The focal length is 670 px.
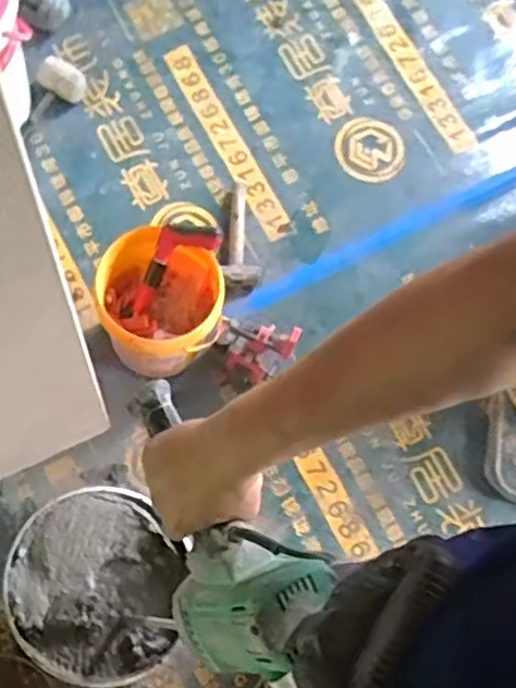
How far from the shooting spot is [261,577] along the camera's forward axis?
0.49m

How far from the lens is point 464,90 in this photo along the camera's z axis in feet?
6.11

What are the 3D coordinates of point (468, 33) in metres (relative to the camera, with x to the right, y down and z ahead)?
(0.478, -0.711, 1.908)

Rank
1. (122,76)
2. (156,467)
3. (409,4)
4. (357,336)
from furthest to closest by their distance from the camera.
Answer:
(409,4) → (122,76) → (156,467) → (357,336)

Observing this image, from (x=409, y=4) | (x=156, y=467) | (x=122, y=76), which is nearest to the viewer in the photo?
(x=156, y=467)

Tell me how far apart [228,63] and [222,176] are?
0.29m

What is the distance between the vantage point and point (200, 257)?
1403 millimetres

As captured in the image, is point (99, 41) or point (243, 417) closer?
point (243, 417)

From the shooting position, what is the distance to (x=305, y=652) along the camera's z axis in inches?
17.46

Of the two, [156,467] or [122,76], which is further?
[122,76]

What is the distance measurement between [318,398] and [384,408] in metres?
0.04

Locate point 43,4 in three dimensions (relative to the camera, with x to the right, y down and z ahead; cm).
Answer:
(-49.9, -74.6, 164.4)

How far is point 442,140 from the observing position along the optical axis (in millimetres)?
1822

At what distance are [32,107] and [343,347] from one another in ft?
4.71

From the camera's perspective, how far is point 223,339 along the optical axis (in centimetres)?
141.1

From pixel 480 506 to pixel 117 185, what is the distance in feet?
3.48

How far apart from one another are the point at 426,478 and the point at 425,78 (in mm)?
953

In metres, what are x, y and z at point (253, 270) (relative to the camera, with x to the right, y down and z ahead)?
(-0.022, -0.151, 1.598)

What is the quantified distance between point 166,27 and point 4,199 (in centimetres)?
115.1

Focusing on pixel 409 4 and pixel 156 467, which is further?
pixel 409 4

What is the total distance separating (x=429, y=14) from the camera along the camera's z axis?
1.89 m

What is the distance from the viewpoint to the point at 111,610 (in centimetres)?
100.3

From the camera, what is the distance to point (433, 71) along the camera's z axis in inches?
72.82
